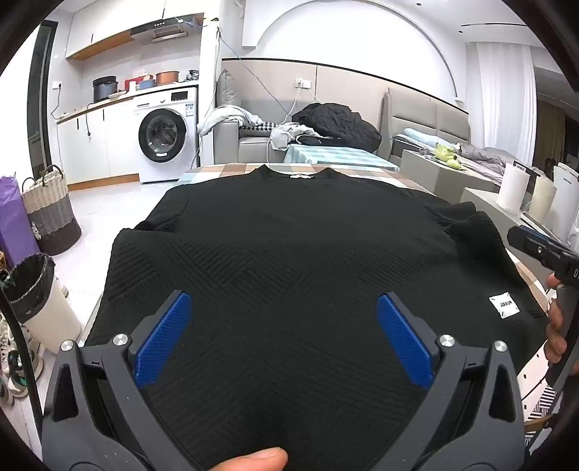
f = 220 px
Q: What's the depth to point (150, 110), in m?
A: ~1.70 m
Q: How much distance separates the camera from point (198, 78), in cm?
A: ~169 cm
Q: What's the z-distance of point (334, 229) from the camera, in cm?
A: ~34 cm
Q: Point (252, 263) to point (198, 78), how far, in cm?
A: ~222 cm
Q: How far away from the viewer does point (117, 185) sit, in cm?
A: ~201 cm
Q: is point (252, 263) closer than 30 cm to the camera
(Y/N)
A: Y
